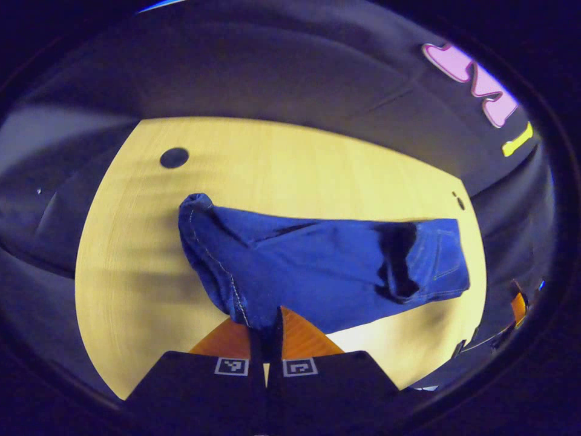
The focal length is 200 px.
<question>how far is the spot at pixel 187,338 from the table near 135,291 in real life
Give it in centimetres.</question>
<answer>Approx. 10.3 centimeters</answer>
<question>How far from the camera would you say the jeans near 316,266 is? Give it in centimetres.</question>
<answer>Approx. 24.8 centimeters</answer>
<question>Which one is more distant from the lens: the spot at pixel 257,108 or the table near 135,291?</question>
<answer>The spot at pixel 257,108</answer>
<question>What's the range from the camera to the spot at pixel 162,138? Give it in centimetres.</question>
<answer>Approx. 27.9 centimeters</answer>
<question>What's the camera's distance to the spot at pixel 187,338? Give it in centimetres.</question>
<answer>Approx. 17.7 centimeters</answer>
